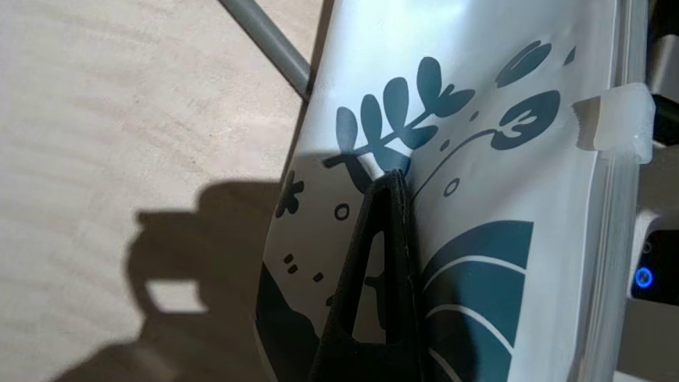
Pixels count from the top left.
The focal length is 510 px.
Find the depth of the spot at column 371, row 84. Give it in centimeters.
16.2 centimeters from the camera.
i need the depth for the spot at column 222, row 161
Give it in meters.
That's 0.188 meters.
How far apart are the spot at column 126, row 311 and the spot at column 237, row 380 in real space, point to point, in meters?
Estimated: 0.046 meters.
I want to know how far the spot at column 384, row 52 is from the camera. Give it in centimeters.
Approximately 16.3 centimeters.
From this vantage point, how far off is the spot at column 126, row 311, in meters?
Estimated at 0.179 meters.
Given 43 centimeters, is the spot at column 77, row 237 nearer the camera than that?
Yep
